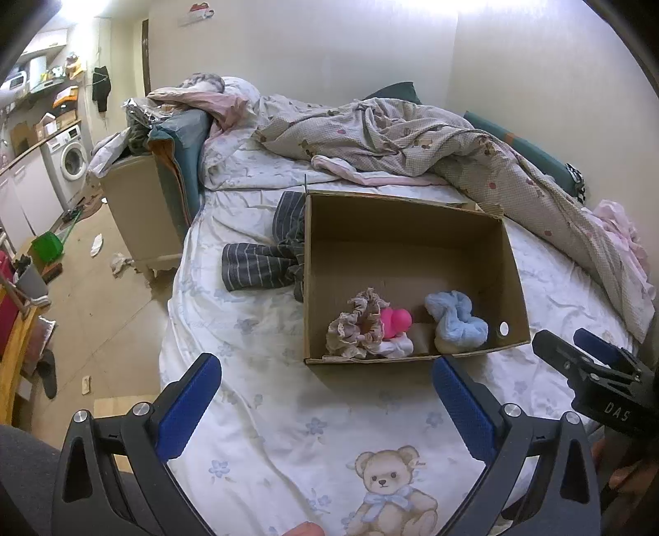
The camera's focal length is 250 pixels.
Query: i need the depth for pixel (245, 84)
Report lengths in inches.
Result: Estimated at 36.8 in.
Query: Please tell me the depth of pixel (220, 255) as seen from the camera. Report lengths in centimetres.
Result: 42.3 cm, roughly.
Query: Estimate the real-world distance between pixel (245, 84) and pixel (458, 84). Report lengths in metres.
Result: About 1.483 m apart.
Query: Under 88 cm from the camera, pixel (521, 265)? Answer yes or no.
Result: yes
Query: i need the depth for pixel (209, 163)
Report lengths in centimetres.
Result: Around 52.9 cm.
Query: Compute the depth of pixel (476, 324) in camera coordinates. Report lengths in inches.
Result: I'd say 11.5 in.
